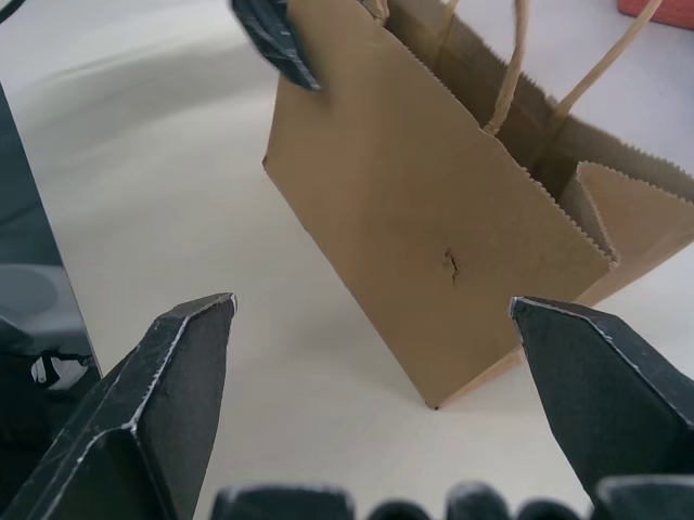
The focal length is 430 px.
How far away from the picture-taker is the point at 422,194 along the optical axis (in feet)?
0.625

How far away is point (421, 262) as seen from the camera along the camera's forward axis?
206 mm

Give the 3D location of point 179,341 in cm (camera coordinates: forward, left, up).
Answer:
(6.9, 2.6, -1.3)

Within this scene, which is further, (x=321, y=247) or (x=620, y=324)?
(x=321, y=247)

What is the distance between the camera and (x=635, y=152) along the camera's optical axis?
0.470ft

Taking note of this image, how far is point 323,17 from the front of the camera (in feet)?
0.664

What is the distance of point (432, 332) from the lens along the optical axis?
0.715ft

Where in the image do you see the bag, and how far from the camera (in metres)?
[433,249], 0.196 metres

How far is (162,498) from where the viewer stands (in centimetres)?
6.0

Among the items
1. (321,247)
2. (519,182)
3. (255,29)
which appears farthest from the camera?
(321,247)

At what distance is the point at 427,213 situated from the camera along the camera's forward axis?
7.55 inches

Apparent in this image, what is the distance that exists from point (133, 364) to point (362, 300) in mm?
205

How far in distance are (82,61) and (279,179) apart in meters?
0.210

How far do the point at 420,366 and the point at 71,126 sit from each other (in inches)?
12.05

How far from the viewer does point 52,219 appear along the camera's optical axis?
11.08 inches

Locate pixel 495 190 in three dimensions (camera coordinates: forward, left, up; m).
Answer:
(0.158, -0.057, 0.026)

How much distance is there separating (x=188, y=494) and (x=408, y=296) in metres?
0.170

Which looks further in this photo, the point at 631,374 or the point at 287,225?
the point at 287,225
